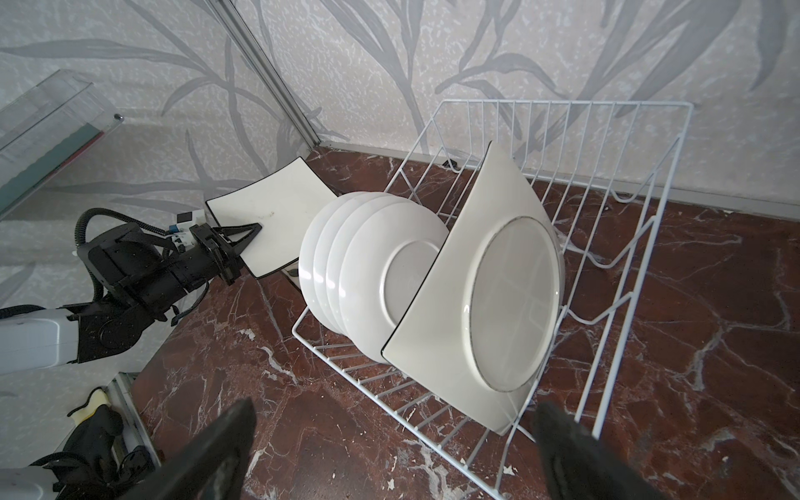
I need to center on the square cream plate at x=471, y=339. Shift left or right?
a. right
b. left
a. right
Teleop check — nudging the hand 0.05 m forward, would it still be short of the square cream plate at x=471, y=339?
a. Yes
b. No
a. Yes
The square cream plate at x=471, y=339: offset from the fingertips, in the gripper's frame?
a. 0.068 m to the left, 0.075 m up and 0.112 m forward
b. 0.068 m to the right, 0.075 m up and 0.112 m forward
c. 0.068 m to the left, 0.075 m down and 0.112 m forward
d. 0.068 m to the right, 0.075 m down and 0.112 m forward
d. 0.068 m to the right, 0.075 m down and 0.112 m forward
